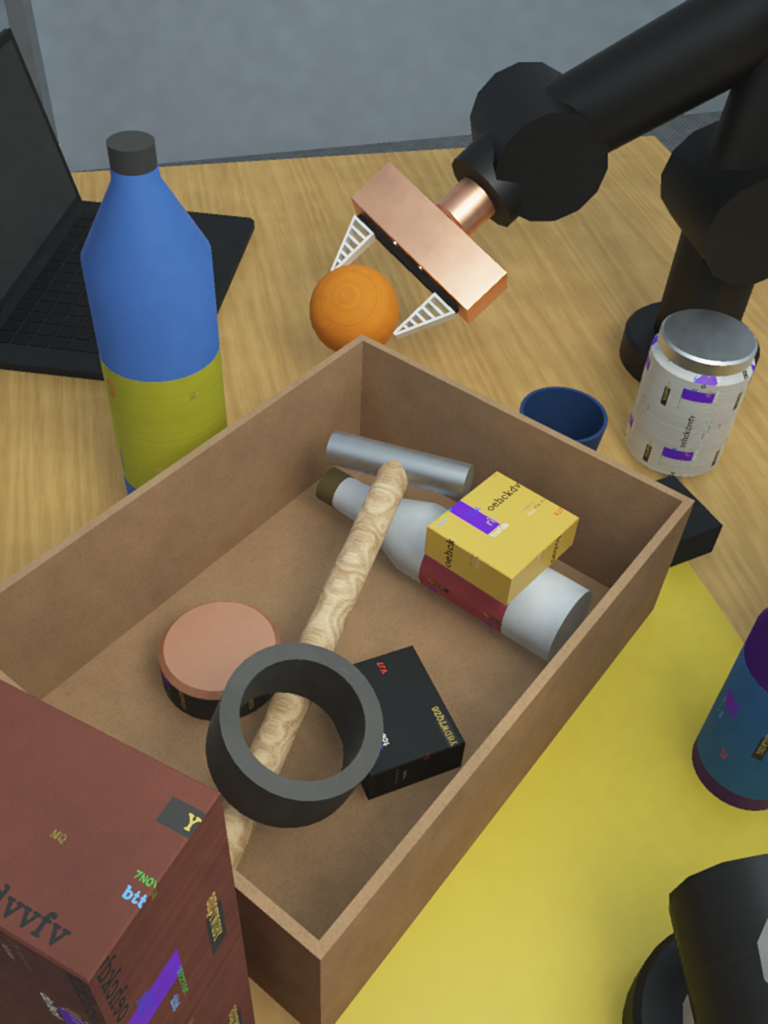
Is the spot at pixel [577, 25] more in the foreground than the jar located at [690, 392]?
no
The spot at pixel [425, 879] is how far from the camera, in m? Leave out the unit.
0.55
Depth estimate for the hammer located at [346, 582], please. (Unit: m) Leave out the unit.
0.67
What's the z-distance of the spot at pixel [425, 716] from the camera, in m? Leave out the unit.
0.65
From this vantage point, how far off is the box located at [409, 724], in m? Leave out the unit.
0.64
